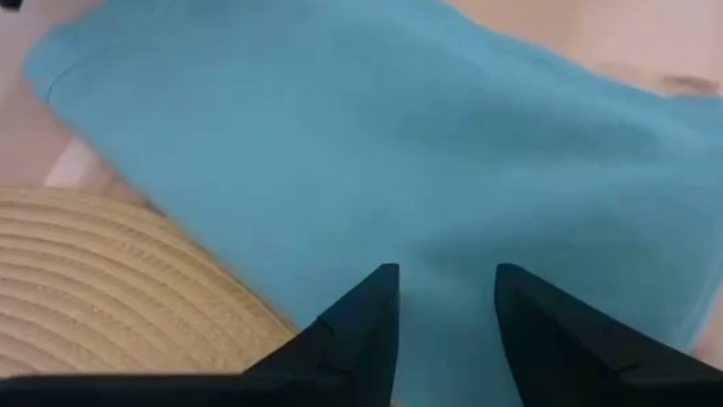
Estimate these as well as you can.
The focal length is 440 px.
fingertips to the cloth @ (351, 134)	2.7in.
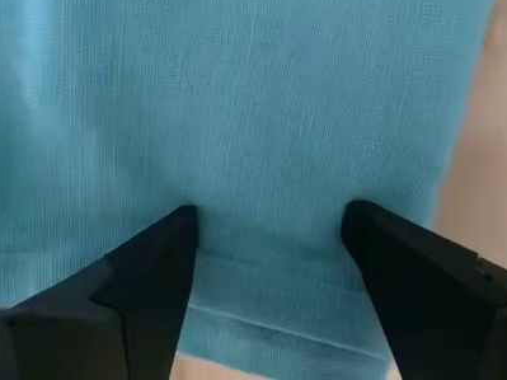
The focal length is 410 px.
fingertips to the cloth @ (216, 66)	1.8in.
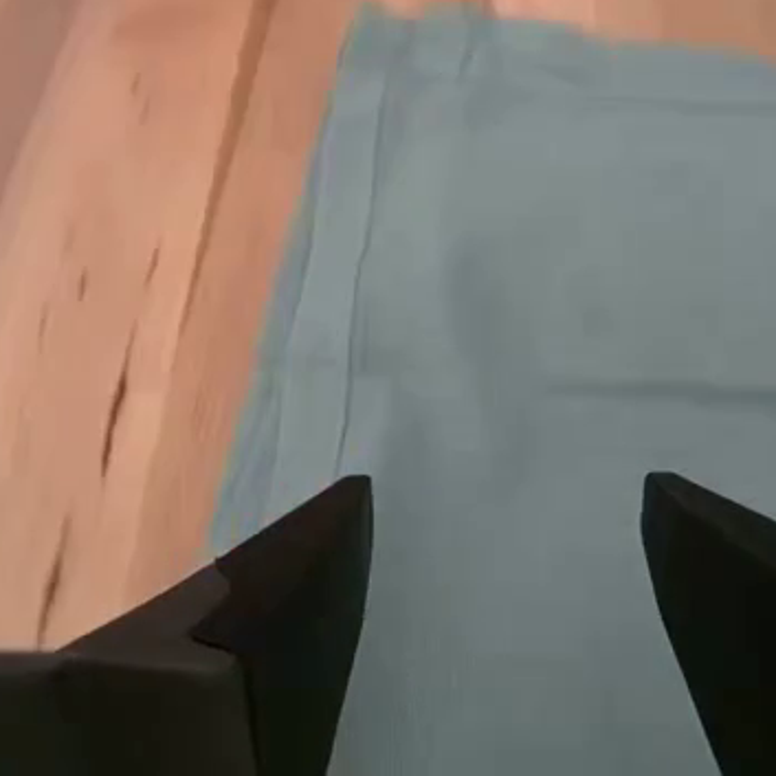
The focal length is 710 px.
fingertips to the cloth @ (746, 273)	4.4in.
